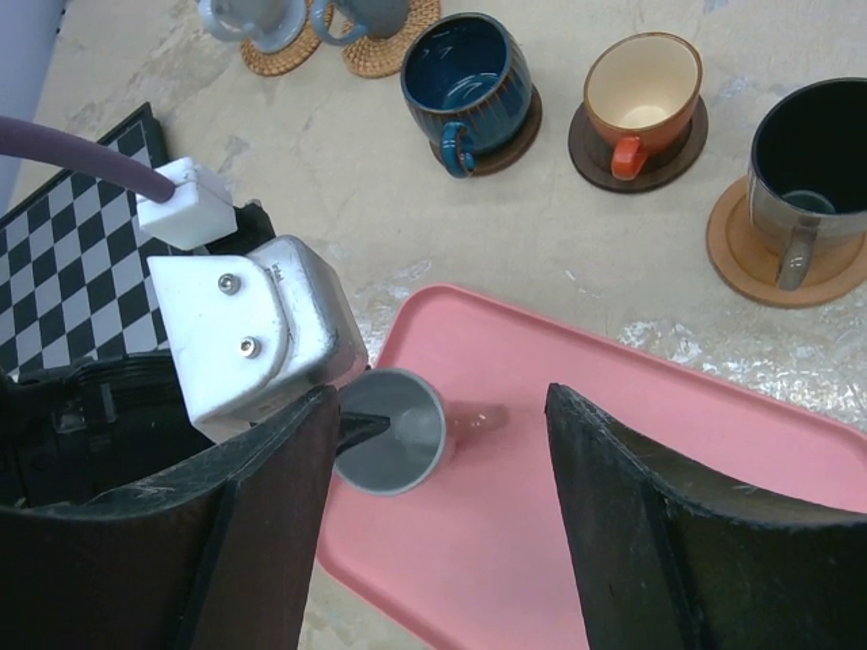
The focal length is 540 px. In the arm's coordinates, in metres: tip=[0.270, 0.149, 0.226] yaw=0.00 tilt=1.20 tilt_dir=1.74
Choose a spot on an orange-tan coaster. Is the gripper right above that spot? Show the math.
Orange-tan coaster: pixel (371, 57)
Going straight down, the gripper lands at: (575, 450)
Offset right in the image ~ -0.148 m
Offset up in the image ~ 0.339 m
Image right, in the arm's axes = (cos(yaw), sin(yaw)) = (cos(0.00), sin(0.00)) = (1.000, 0.000)
Image up, in the arm's axes = (-sin(yaw), cos(yaw)) = (0.000, 1.000)
Move = offset right * image right + offset up * image up = -0.148 * (1.000, 0.000) + 0.339 * (0.000, 1.000) = (-0.148, 0.339) m
Goal = tip + move = (0.270, 0.149) + (-0.148, 0.339) = (0.122, 0.488) m
Distance to move = sqrt((-0.148)**2 + 0.339**2) = 0.370 m
Lined up (within 0.02 m)? 0.370 >= 0.02, so no
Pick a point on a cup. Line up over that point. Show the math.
Cup: pixel (642, 84)
Going straight down, the gripper lands at: (575, 450)
Offset right in the image ~ 0.065 m
Offset up in the image ~ 0.200 m
Image right, in the arm's axes = (cos(yaw), sin(yaw)) = (cos(0.00), sin(0.00)) = (1.000, 0.000)
Image up, in the arm's axes = (-sin(yaw), cos(yaw)) = (0.000, 1.000)
Move = offset right * image right + offset up * image up = 0.065 * (1.000, 0.000) + 0.200 * (0.000, 1.000) = (0.065, 0.200) m
Goal = tip + move = (0.270, 0.149) + (0.065, 0.200) = (0.335, 0.349) m
Distance to move = sqrt(0.065**2 + 0.200**2) = 0.210 m
Already lined up (within 0.02 m)? 0.210 >= 0.02, so no
